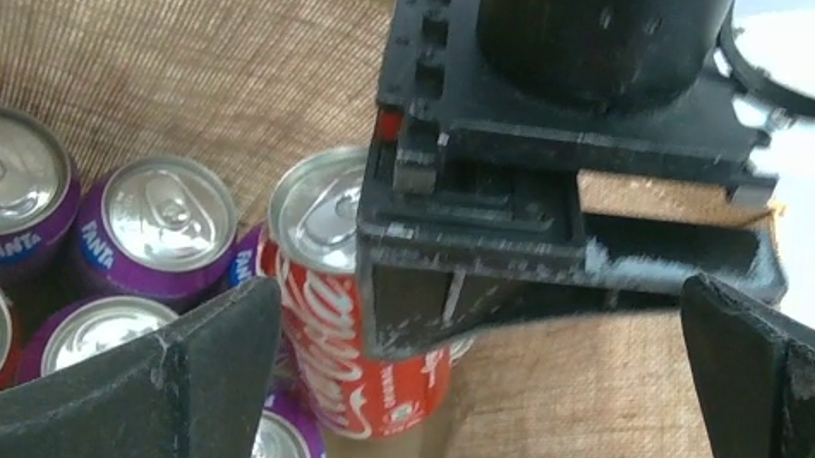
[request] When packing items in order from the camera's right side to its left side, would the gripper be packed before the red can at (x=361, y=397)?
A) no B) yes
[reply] B
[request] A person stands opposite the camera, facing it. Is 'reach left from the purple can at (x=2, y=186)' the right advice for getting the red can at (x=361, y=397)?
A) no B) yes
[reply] B
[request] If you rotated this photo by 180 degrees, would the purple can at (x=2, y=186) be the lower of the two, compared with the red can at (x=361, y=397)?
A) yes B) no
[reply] A
